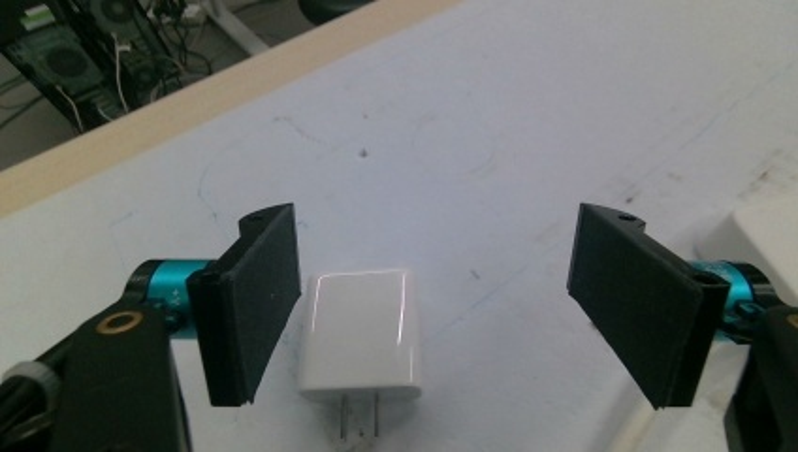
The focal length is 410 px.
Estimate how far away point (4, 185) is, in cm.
27.2
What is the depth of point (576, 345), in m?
0.179
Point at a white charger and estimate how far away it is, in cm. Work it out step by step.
Pixel: (358, 362)
Opposite edges: (301, 357), (418, 353)
Size in pixels = √((418 - 301)² + (357 - 353)²) = 117 px
Actual size ≈ 4.5 cm
Depth = focal length · actual size / size in pixels = 410 · 4.5 / 117 = 15.8 cm
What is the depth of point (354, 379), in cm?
15.2
